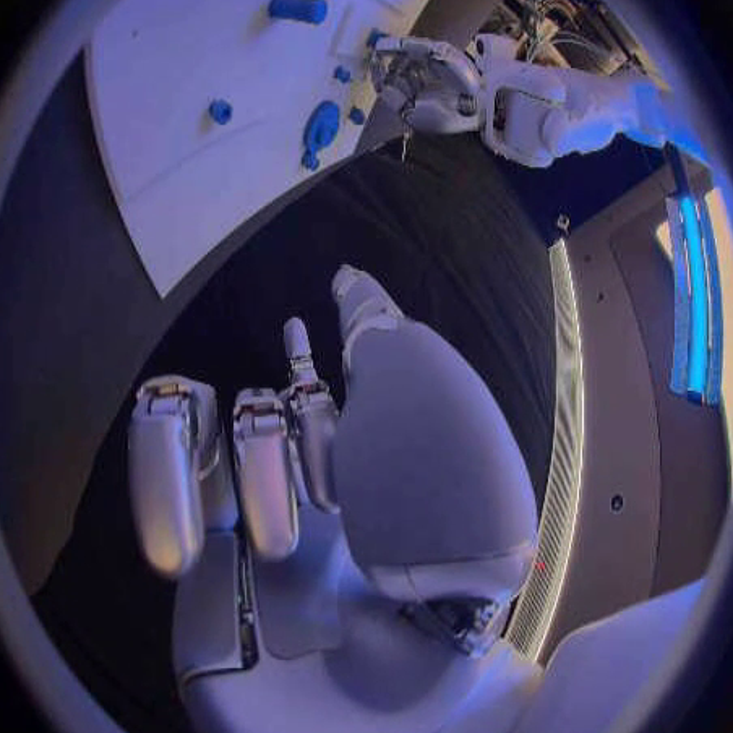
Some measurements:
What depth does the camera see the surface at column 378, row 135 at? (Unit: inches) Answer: 15.5in
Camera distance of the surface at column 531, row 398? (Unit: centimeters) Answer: 111.1cm
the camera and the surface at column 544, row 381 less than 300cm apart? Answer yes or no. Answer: yes
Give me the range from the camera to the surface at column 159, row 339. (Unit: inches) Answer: 7.9in
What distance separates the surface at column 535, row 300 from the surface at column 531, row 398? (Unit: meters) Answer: 0.742m
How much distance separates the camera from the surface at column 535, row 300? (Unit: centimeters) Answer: 142.5cm
